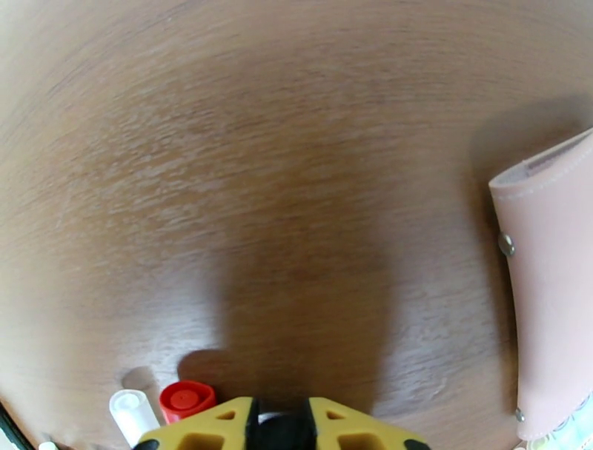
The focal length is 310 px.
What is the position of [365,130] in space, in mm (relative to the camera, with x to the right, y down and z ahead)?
(19, -29, 71)

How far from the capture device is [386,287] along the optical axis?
0.264ft

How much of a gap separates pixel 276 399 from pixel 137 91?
0.102 metres

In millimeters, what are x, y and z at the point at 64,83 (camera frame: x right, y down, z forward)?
(-75, -55, 70)

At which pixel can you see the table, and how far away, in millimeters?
(297, 184), 76 millimeters

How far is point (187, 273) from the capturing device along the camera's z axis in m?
0.083

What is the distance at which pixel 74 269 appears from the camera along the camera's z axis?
0.086 meters

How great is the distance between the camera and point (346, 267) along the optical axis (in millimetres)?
80

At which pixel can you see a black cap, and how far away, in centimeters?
(282,436), 7.7 centimeters

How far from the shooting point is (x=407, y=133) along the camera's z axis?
0.070 metres

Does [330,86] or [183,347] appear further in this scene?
[183,347]

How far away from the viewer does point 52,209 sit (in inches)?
3.22

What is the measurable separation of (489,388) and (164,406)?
11.4cm

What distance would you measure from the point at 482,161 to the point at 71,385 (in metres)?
0.176

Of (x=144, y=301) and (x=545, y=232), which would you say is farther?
(x=144, y=301)

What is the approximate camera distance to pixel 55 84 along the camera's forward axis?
0.070 meters

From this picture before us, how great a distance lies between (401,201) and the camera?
75 millimetres

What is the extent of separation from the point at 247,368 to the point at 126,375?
4.8 centimetres
